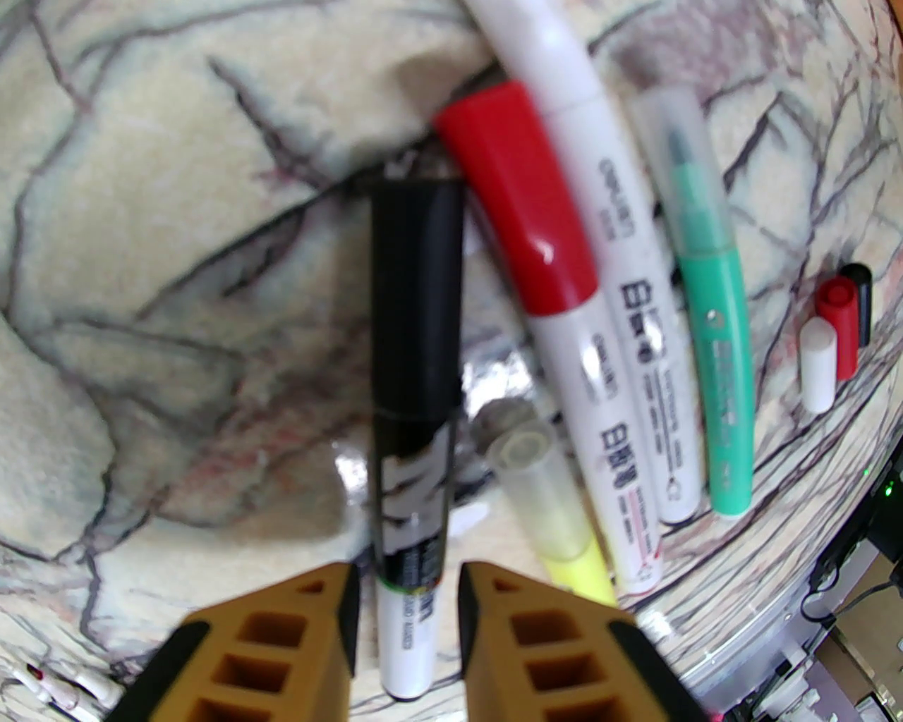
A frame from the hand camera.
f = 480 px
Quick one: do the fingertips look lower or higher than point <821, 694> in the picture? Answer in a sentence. In the picture, the fingertips appear higher than point <821, 694>.
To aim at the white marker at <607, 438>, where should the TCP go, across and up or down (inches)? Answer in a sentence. Translate 1.8 inches to the right and 1.0 inches up.
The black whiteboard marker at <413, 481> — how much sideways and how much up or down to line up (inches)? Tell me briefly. Roughly 0.2 inches to the right and 1.0 inches up.
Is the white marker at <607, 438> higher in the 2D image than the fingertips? Yes.
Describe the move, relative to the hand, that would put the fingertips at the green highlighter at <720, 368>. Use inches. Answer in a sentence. The green highlighter at <720, 368> is 3.2 inches to the right, 1.4 inches up and 0.7 inches forward.
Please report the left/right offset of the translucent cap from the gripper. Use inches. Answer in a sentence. It's 1.2 inches to the right.
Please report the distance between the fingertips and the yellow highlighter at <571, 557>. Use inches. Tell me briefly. Something like 1.8 inches.
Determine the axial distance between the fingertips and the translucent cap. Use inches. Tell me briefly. Close to 0.3 inches.
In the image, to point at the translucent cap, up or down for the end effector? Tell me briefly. Needs to go up.
